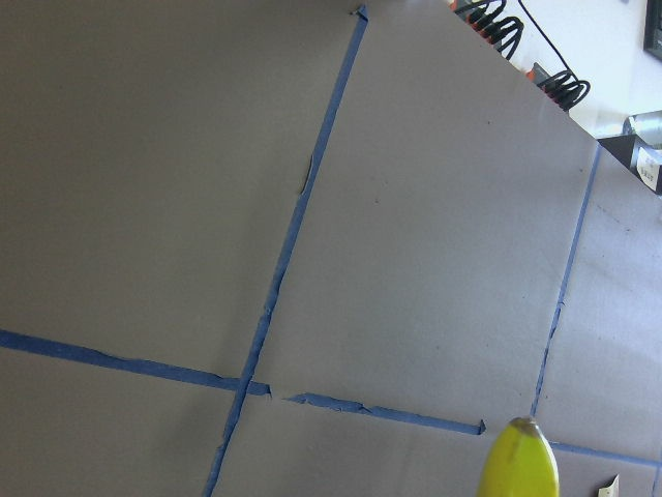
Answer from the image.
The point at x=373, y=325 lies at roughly 45 cm from the camera.
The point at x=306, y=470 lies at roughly 42 cm from the camera.
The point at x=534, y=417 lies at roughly 60 cm from the camera.
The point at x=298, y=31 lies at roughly 39 cm from the camera.
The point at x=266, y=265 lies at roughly 39 cm from the camera.
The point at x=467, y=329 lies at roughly 52 cm from the camera.
